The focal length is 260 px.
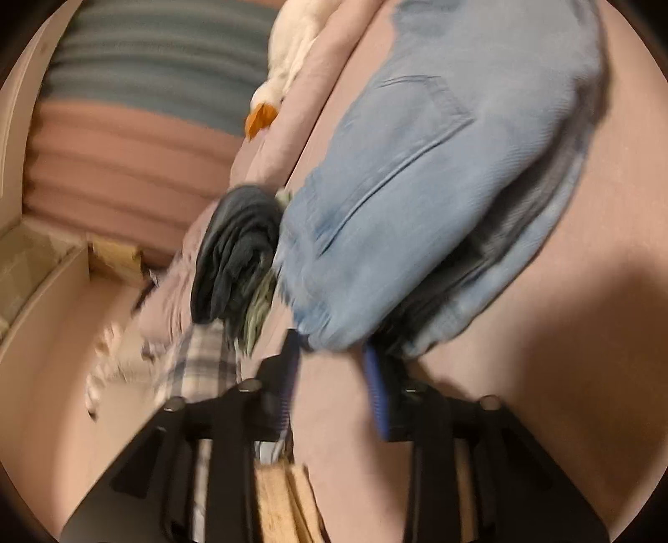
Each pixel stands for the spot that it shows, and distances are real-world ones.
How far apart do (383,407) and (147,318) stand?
759 millimetres

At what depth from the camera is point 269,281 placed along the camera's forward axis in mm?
342

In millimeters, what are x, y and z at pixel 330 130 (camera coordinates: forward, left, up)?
(319, 7, 198)

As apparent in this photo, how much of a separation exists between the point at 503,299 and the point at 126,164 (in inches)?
62.13

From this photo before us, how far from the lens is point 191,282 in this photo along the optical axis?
682 millimetres

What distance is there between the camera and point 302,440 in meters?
0.157

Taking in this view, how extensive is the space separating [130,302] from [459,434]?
65.68 inches

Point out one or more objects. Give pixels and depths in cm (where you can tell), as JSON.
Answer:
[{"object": "dark rolled clothes", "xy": [238, 255], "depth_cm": 30.0}, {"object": "pink bed", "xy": [585, 334]}]

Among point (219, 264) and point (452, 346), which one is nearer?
point (452, 346)

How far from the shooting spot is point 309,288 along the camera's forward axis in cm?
11.7

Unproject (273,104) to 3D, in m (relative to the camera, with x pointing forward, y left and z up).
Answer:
(0.596, 0.173, 0.474)

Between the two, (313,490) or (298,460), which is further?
(298,460)

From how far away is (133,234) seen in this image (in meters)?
1.152

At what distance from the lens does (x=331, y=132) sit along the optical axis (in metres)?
0.307

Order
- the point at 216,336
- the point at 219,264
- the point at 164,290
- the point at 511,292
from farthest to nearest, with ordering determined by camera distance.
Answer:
1. the point at 164,290
2. the point at 216,336
3. the point at 219,264
4. the point at 511,292

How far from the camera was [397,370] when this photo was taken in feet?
0.288

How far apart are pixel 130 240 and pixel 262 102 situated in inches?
47.18

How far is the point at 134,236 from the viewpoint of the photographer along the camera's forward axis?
116.1cm
